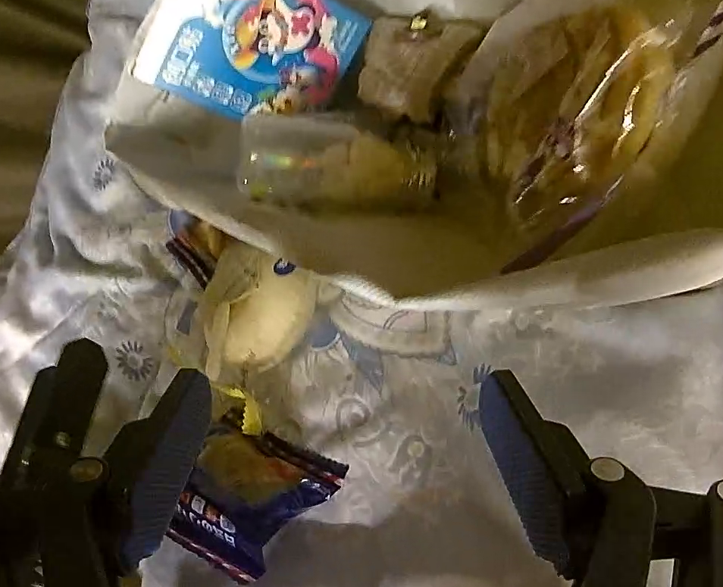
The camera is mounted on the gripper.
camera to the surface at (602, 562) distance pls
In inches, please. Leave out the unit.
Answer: 2.0
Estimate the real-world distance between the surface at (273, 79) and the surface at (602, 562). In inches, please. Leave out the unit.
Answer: 9.6
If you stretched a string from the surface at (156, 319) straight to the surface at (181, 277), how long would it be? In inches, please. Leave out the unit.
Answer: 1.3
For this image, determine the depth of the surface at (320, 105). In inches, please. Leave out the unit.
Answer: 9.5
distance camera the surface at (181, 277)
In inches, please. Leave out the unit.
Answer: 11.9
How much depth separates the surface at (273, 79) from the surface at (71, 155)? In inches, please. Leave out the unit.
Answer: 4.8
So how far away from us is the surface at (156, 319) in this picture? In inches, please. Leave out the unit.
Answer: 11.7
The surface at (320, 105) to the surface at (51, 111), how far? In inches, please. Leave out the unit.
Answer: 45.4
